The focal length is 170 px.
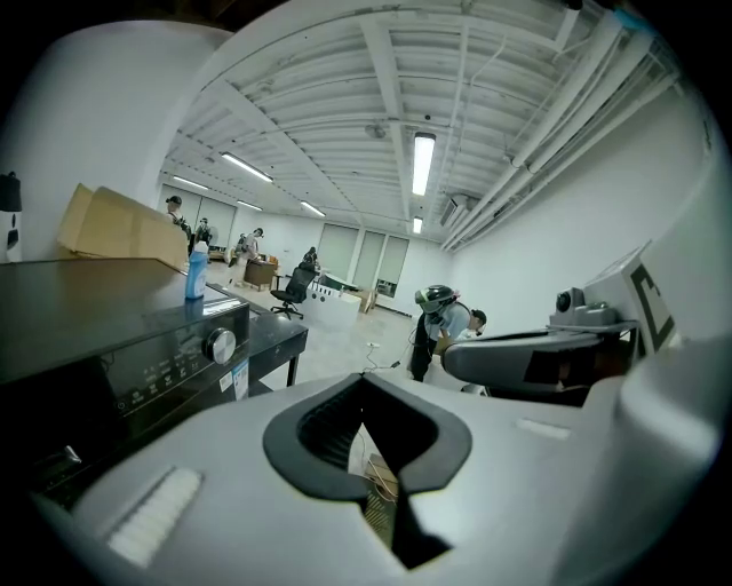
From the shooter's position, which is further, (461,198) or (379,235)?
(379,235)

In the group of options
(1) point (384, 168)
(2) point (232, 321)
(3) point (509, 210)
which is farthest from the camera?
(1) point (384, 168)

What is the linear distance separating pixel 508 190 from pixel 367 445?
112.89 inches

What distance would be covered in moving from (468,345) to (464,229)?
12.444ft

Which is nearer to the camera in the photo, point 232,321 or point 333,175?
point 232,321

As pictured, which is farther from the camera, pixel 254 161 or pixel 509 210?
pixel 254 161

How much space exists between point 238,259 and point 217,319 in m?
4.454

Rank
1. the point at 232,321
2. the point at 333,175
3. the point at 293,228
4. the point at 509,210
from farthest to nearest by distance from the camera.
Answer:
1. the point at 293,228
2. the point at 333,175
3. the point at 509,210
4. the point at 232,321

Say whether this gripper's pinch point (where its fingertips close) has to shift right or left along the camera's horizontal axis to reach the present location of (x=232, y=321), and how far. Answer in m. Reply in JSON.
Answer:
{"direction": "left", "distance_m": 0.267}

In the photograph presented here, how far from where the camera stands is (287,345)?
0.789m

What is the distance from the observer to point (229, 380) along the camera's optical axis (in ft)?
0.966

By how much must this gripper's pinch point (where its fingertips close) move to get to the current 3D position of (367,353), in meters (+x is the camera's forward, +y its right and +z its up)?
(2.498, 0.086, -0.927)

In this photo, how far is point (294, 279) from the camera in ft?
10.260

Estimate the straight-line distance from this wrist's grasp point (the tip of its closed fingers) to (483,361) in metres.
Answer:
0.069

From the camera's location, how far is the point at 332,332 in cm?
299.8

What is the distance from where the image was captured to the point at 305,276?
3.188 meters

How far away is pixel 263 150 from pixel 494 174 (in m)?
3.507

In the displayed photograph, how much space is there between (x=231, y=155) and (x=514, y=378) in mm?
3576

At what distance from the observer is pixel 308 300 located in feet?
10.889

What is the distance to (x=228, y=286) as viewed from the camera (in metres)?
3.413

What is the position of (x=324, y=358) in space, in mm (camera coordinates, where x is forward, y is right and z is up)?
(2142, -489, -893)

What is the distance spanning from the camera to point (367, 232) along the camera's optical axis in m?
4.721

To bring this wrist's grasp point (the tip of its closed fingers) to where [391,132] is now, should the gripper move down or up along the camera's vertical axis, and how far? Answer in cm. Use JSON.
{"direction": "up", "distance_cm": 162.3}

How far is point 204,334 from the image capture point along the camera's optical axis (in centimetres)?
22.3

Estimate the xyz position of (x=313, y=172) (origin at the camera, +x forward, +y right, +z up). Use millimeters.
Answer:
(2749, -875, 2178)

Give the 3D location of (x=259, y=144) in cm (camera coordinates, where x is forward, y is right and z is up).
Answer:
(201.8, -164.0, 233.7)

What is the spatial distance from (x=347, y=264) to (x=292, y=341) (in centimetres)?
402.2
